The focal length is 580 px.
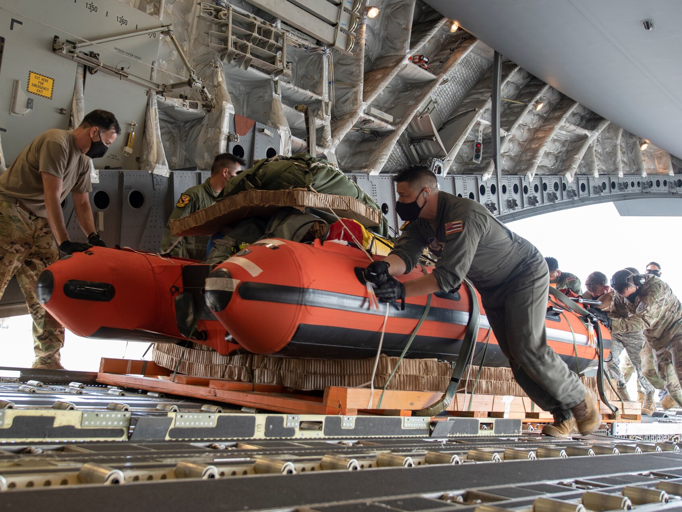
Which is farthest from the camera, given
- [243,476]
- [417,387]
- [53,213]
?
[53,213]

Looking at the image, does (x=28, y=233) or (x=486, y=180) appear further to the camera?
(x=486, y=180)

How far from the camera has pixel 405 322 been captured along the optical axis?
3.50 metres

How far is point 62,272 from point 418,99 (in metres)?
7.17

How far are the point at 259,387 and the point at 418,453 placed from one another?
155 centimetres

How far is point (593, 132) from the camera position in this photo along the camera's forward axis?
1211 cm

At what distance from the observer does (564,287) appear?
7281 mm

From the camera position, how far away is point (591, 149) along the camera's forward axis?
497 inches

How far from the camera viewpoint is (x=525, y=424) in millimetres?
4510

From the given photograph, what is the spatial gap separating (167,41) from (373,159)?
12.0 ft

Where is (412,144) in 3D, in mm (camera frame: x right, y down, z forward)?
(1264, -1965, 10286)

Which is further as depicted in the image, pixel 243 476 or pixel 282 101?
pixel 282 101

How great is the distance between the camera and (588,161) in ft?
41.7

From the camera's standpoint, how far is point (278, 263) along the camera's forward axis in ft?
10.1

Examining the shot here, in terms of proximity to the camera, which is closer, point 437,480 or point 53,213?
point 437,480

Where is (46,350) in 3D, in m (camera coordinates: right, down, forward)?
(-2.39, 0.76, 4.72)

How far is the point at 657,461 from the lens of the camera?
2655mm

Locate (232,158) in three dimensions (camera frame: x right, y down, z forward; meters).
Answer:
(-0.99, -0.89, 5.32)

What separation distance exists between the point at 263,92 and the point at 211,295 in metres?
5.38

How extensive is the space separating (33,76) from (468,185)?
7195 mm

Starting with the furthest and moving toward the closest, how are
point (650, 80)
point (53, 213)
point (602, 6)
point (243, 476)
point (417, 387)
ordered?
1. point (650, 80)
2. point (602, 6)
3. point (53, 213)
4. point (417, 387)
5. point (243, 476)

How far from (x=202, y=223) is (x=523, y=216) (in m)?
8.74

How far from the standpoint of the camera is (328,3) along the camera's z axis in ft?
25.9
